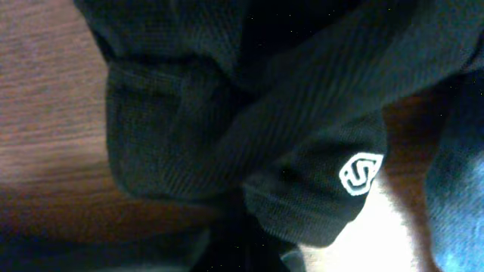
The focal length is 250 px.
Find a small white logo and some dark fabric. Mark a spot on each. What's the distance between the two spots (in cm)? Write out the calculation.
Small white logo: pixel (358, 172), depth ≈ 8.7 cm
Dark fabric: pixel (454, 182), depth ≈ 7.1 cm
Offset in the image plane ≈ 2.0 cm
Depth offset = 8.7 - 7.1 = 1.6 cm
Straight-line distance = √(offset in the image plane² + depth offset²) = √(2.0² + 1.6²) = 2.6 cm
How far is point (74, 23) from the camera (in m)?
0.100
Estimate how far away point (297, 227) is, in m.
0.093
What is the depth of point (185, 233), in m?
0.121
